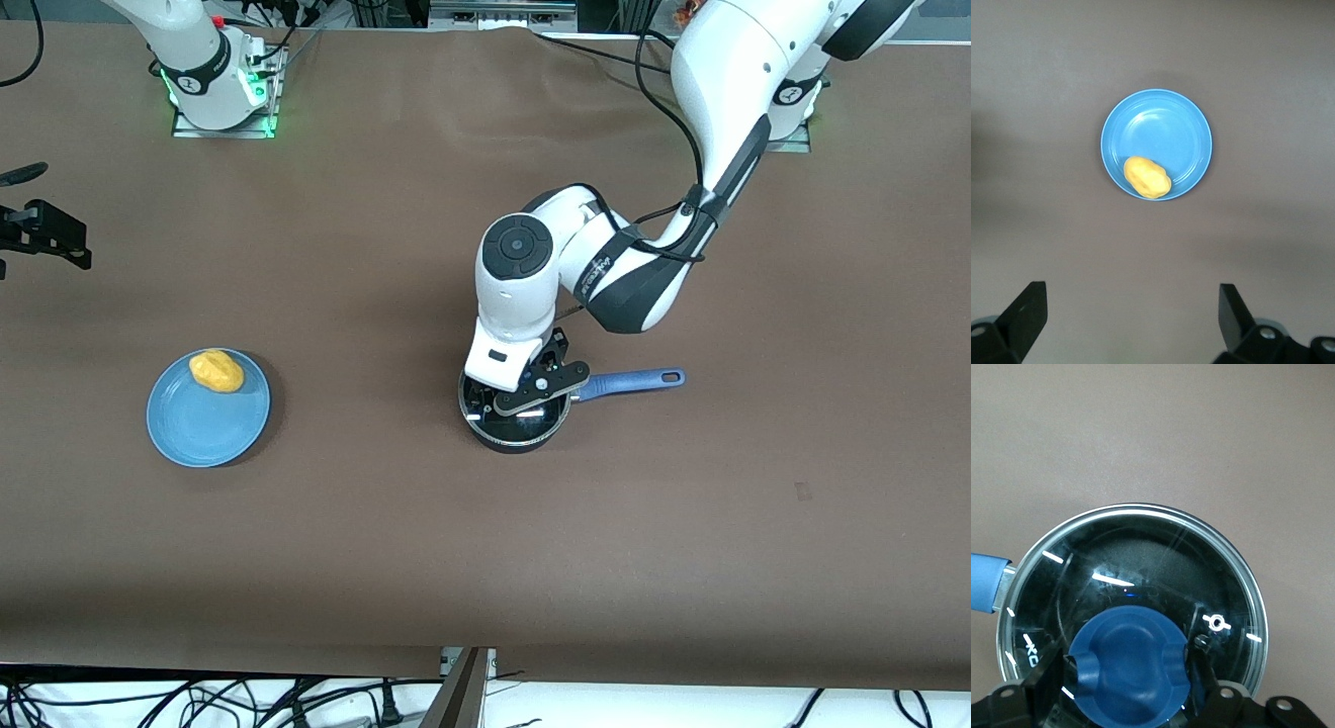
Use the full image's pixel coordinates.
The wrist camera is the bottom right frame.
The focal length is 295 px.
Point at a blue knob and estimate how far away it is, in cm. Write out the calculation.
Location: (1127, 668)
Edges: (1077, 671), (1184, 663)
Span in the image = √((1184 - 1077)² + (671 - 663)²) = 107 px
Actual span ≈ 5.2 cm
Distance = focal length × actual span / span in the image = 295 × 5.2 / 107 = 14.3 cm
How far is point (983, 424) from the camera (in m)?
0.27
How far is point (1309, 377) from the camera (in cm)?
27.2
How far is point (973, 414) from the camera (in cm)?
27.1
